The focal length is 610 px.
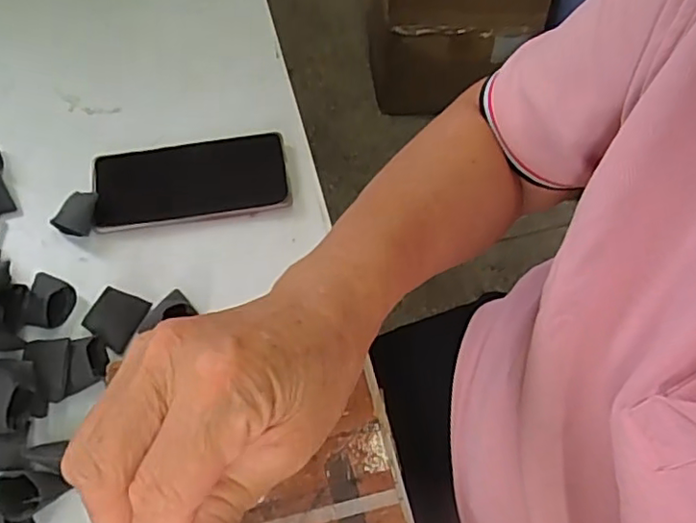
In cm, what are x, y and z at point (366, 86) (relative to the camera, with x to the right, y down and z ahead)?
(5.0, -47.0, 163.5)

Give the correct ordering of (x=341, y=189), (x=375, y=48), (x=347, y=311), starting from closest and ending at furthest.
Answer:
(x=347, y=311)
(x=375, y=48)
(x=341, y=189)

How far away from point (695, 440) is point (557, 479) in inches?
3.70

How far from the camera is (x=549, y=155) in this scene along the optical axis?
32.0 cm

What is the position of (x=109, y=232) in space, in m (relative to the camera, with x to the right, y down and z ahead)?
(-0.194, -0.024, 0.495)

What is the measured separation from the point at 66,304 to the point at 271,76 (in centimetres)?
27.6

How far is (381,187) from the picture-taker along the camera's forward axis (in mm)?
318

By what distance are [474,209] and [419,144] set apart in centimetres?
5.1

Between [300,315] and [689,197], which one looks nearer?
[300,315]

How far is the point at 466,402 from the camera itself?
1.507 feet

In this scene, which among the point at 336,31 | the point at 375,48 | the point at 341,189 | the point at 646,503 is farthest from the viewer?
the point at 336,31

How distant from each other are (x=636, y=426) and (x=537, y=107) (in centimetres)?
15.4

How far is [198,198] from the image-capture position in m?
0.506

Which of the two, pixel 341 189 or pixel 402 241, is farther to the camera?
pixel 341 189

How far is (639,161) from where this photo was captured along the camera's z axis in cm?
25.0

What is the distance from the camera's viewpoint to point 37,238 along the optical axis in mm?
500

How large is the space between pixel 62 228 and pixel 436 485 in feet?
3.140

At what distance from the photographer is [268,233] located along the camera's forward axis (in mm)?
505

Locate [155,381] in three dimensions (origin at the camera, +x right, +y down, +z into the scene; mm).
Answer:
(-56, 35, 179)

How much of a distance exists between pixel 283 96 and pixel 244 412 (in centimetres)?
43.8

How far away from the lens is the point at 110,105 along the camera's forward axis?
56.3 centimetres

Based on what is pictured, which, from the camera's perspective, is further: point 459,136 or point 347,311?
point 459,136

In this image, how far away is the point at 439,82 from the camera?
1.380m
